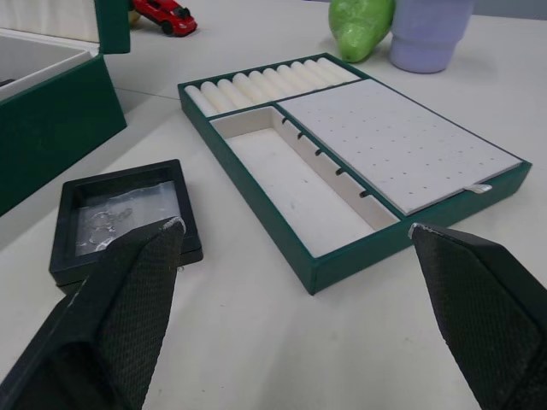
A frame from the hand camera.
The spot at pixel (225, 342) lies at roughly 14.5 cm from the camera.
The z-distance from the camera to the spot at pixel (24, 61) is 27.1 cm.
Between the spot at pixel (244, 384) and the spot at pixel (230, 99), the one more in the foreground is the spot at pixel (244, 384).
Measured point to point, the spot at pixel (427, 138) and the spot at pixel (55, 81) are 24.6 cm apart.
